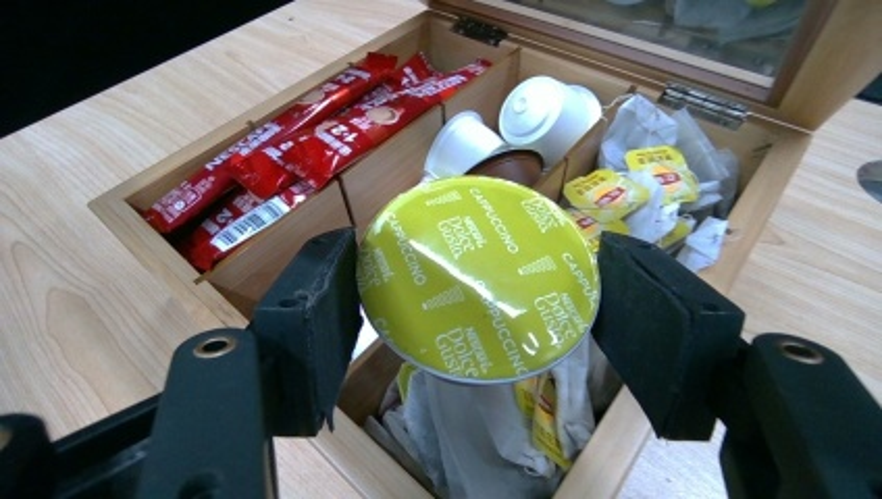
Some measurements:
Pushing the yellow-green lid to the box at column 558, row 46 moves it, in depth from the camera, farther
In image terms, the vertical direction the yellow-green lid must move to reach the box at column 558, row 46 is up.
